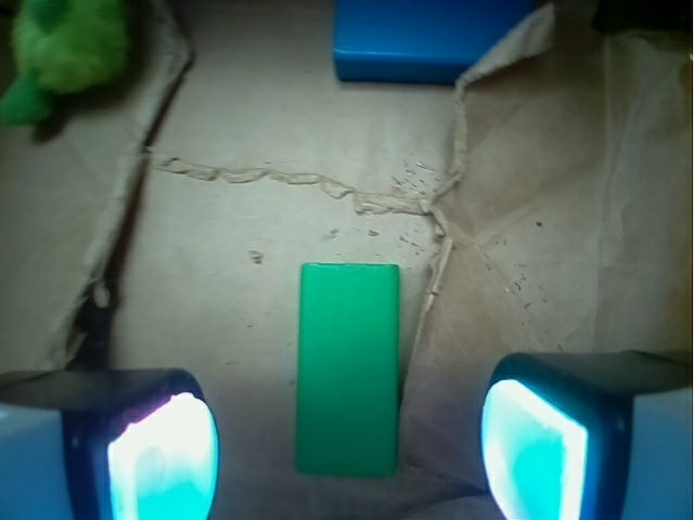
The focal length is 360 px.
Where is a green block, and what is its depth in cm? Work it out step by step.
Location: (348, 367)
Edges: (346, 476), (349, 264)
Span in pixels = sqrt((349 - 346)^2 + (476 - 264)^2) = 212 px
Actual span: about 6.0 cm
Depth = focal length * actual span / span in pixels = 360 * 6.0 / 212 = 10.2 cm
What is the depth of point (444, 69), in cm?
10.7
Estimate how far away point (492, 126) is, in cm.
10.6
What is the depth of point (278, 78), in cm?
12.1
